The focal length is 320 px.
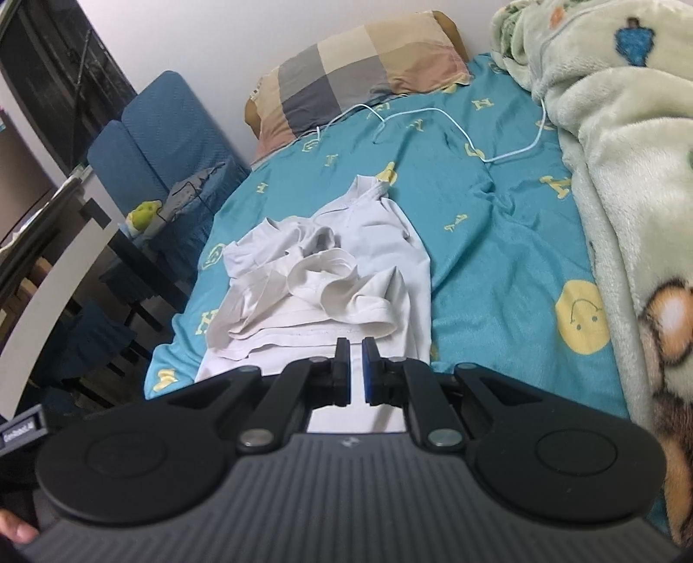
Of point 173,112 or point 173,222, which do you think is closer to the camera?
point 173,222

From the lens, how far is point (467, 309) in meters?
0.28

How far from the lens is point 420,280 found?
0.30 meters

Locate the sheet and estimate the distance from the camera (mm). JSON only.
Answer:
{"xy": [497, 242], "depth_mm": 333}

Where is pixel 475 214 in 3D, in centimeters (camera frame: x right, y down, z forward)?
(14.4, -6.3, 35.3)

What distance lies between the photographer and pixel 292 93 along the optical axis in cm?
92.1

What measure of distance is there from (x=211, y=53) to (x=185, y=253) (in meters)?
0.83

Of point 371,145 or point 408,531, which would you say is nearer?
point 408,531

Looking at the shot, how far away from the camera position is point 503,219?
35.1 centimetres

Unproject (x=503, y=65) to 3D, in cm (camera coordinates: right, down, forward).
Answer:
(35.8, -47.6, 58.3)

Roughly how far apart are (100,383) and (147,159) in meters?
1.13

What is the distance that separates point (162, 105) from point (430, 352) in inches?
57.46

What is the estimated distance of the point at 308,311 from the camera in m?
0.31

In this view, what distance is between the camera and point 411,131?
61.4 cm

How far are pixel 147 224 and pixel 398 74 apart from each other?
1.06m

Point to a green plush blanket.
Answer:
(628, 173)

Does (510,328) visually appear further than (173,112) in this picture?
No

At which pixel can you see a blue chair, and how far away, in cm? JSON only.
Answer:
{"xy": [160, 130], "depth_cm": 115.5}

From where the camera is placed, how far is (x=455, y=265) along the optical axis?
1.076ft

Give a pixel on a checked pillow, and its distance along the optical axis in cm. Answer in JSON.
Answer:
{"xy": [355, 64], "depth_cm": 85.3}

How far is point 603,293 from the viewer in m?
0.19

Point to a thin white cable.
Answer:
[432,110]
